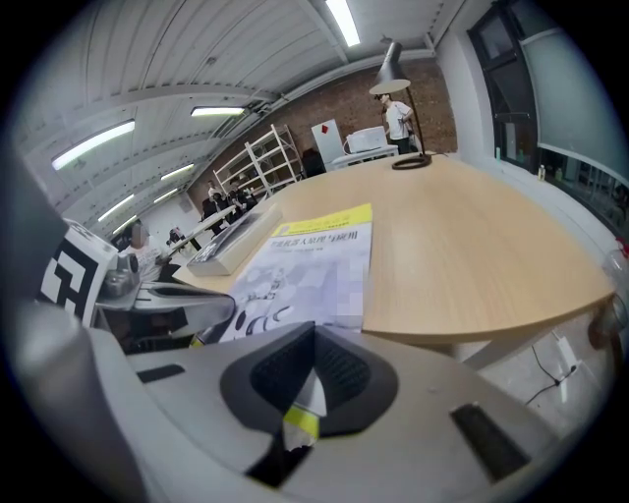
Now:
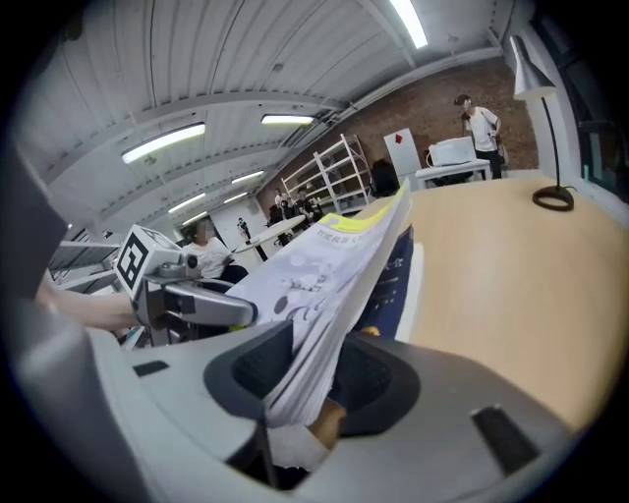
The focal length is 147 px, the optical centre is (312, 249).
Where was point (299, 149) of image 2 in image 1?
[230, 140]
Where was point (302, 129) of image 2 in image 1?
[233, 119]
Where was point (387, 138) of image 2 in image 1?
[314, 128]
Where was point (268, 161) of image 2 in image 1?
[199, 153]
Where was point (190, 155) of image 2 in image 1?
[118, 154]
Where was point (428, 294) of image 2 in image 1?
[275, 227]
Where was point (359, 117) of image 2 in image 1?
[290, 108]
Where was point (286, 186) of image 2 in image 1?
[218, 178]
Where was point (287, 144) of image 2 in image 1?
[218, 135]
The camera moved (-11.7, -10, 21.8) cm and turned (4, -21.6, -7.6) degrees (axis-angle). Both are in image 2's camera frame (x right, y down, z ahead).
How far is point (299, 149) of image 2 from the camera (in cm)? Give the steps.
In image 1: (230, 140)
Lens distortion: too large to triangulate
Depth ≈ 454.2 cm
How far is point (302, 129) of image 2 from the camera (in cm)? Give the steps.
In image 1: (233, 119)
Lens distortion: too large to triangulate
Depth ≈ 331.7 cm
